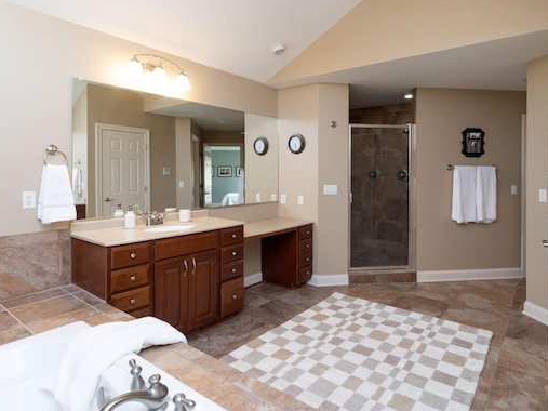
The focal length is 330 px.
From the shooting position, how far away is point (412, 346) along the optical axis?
244 cm

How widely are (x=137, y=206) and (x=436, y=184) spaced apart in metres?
3.40

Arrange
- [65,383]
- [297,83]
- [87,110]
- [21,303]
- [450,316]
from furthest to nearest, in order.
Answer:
[297,83], [450,316], [87,110], [21,303], [65,383]

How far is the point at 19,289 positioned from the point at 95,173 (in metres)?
0.91

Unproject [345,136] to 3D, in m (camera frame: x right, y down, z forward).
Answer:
(0.86, -0.82, 3.91)

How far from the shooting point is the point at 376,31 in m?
3.11

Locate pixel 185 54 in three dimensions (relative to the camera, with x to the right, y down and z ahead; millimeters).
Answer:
(-809, -1384, 3067)

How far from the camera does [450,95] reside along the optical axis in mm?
3979

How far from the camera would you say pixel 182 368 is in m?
1.31

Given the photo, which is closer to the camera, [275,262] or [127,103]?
[127,103]

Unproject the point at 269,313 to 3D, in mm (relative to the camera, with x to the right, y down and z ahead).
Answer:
(-37, 1020, 3099)

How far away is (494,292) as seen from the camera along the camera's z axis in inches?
141

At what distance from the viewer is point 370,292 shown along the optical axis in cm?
362

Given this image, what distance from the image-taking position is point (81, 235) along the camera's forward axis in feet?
7.62

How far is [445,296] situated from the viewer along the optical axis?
3.47m

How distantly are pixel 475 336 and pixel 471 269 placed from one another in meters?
1.75

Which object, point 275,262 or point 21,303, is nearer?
point 21,303

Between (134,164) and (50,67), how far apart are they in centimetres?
86

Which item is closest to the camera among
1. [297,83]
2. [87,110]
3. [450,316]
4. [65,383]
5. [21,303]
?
[65,383]

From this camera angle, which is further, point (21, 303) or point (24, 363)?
point (21, 303)

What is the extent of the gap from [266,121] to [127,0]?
1985 millimetres

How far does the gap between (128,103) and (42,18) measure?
726 millimetres

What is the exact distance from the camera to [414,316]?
2975 mm
